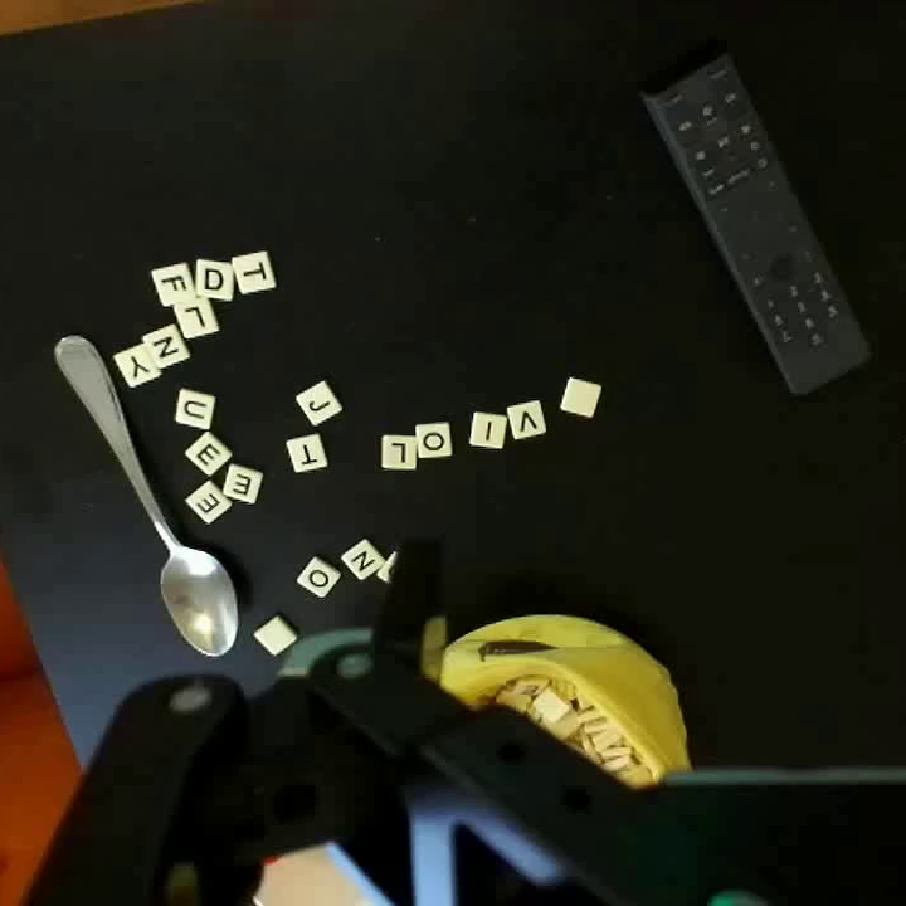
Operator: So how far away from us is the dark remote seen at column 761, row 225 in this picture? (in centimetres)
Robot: 46 centimetres.
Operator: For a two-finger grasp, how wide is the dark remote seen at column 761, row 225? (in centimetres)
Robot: 5 centimetres.
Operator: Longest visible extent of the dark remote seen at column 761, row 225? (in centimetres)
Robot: 17 centimetres.
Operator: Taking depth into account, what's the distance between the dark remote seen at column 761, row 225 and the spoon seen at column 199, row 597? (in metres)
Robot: 0.37 metres.
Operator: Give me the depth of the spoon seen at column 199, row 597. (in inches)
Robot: 21 inches.
